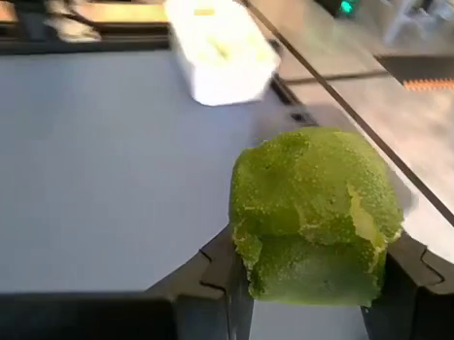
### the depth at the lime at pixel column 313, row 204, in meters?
Roughly 0.074 meters from the viewpoint.

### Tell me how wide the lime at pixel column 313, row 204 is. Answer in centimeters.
I'd put it at 4.3 centimeters.

